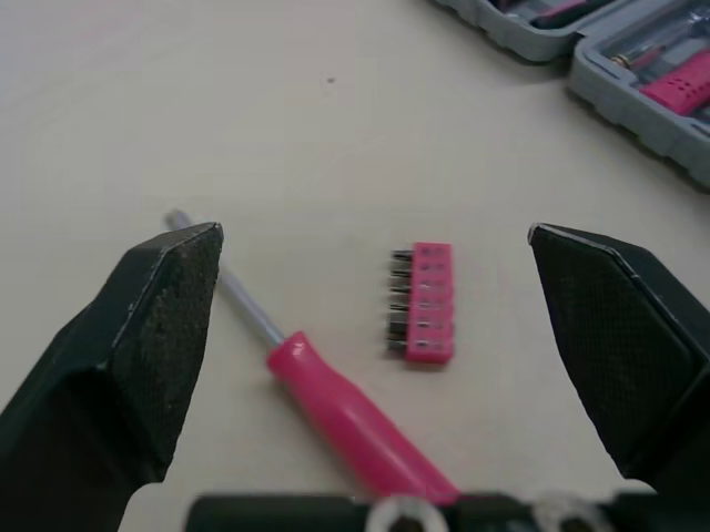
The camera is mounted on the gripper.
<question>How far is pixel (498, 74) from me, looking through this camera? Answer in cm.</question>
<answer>23.3</answer>
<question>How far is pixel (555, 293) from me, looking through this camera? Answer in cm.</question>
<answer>8.8</answer>
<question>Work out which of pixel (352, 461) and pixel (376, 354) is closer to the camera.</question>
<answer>pixel (352, 461)</answer>
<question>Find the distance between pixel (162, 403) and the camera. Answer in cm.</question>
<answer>6.5</answer>
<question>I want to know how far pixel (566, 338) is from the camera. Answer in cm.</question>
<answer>8.3</answer>
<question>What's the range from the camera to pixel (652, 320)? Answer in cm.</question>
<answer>6.1</answer>
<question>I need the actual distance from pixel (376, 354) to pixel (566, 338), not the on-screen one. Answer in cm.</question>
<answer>8.4</answer>
